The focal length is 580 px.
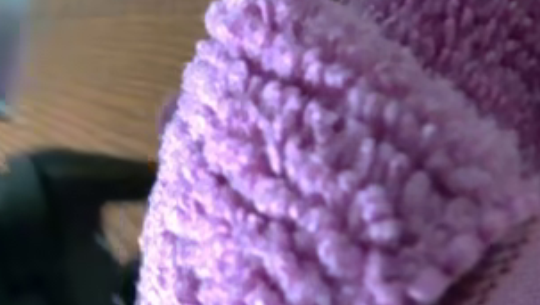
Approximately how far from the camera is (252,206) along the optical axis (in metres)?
0.071

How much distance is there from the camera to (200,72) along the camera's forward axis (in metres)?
0.081

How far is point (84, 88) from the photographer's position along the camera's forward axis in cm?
38.6

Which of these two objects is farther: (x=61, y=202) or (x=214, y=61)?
(x=61, y=202)

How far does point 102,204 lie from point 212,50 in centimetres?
10.4

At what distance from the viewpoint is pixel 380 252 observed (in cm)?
6.0

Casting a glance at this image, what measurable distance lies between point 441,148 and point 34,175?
0.131 metres

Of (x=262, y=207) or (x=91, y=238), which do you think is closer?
(x=262, y=207)

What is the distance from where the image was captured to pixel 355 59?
69mm

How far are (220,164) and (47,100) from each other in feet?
1.322

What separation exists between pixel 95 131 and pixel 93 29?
67mm

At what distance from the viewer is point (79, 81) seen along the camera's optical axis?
1.286ft

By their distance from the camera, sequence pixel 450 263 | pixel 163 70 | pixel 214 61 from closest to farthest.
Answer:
pixel 450 263
pixel 214 61
pixel 163 70

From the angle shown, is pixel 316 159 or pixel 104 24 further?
pixel 104 24

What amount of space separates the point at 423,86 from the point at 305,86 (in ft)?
0.046

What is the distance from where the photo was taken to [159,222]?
82 mm

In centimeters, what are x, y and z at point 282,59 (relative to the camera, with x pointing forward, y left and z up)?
(7.3, -0.2, 1.2)

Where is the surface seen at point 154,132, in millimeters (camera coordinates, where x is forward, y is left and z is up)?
(311, 63, 10)

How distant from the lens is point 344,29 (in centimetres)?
7.2

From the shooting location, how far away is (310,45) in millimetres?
72

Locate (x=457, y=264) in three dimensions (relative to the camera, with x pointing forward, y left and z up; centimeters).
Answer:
(5.8, -1.9, -1.1)

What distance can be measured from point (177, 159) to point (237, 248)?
18mm

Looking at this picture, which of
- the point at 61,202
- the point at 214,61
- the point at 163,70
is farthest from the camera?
the point at 163,70
